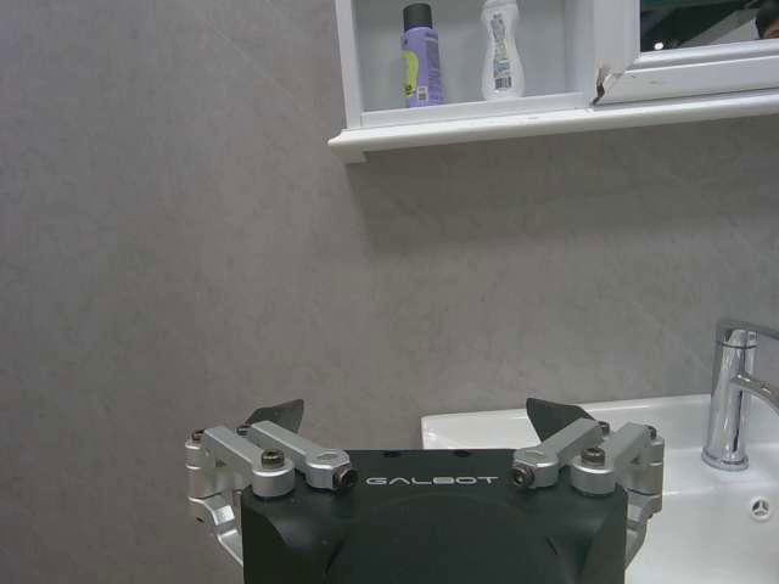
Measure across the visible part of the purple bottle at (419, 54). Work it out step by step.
Physical size ~ 4.0 cm
Opposite edges: (404, 56), (438, 53)
Size in the image = sqrt((438 - 404)**2 + (56 - 53)**2) = 34 px
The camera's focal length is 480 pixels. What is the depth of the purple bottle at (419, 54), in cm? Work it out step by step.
Distance = focal length * physical size / size in the image = 480 * 4.0 / 34 = 56.5 cm
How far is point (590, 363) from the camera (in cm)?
67.7
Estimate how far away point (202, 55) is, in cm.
63.5
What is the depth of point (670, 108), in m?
0.51
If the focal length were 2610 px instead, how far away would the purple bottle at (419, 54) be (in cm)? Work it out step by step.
Distance = focal length * physical size / size in the image = 2610 * 4.0 / 34 = 307.1 cm
